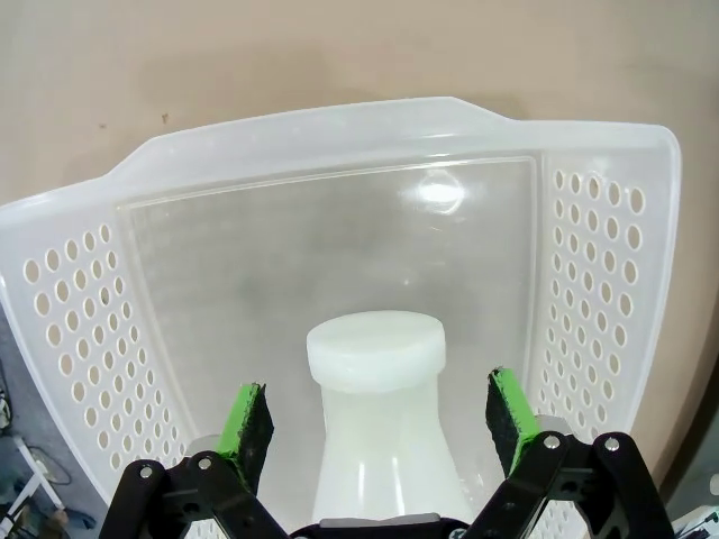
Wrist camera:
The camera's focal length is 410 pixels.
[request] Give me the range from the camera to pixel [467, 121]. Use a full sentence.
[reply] The depth of pixel [467, 121] is 8.3 centimetres.
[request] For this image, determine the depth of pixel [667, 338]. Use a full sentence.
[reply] Pixel [667, 338] appears at a camera distance of 19.9 centimetres.
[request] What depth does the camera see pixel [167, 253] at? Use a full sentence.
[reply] Pixel [167, 253] lies at roughly 16.7 centimetres from the camera.
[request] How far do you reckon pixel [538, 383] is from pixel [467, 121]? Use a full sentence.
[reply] A string stretched from pixel [538, 383] to pixel [467, 121] would measure 15.5 centimetres.
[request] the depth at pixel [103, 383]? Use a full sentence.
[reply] Pixel [103, 383] is at a depth of 14.0 centimetres.
